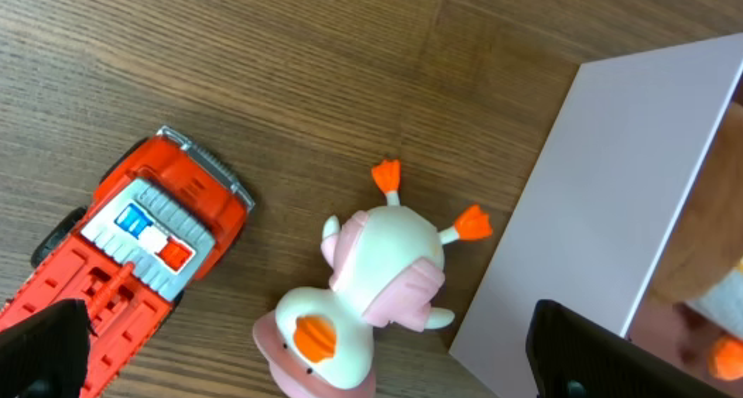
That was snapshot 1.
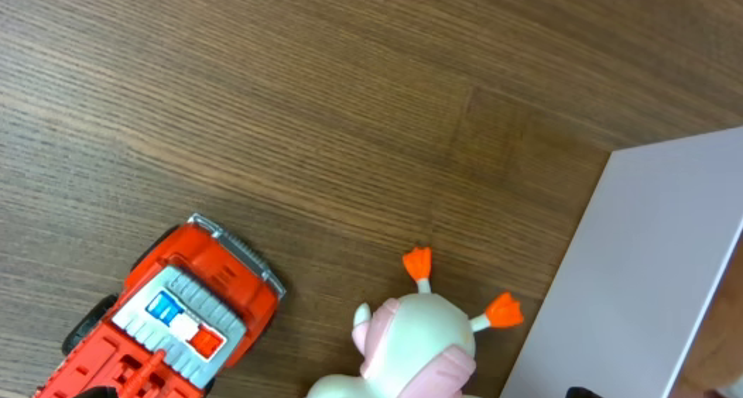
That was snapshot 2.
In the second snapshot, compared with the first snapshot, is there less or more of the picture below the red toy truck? less
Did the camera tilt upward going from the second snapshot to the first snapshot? no
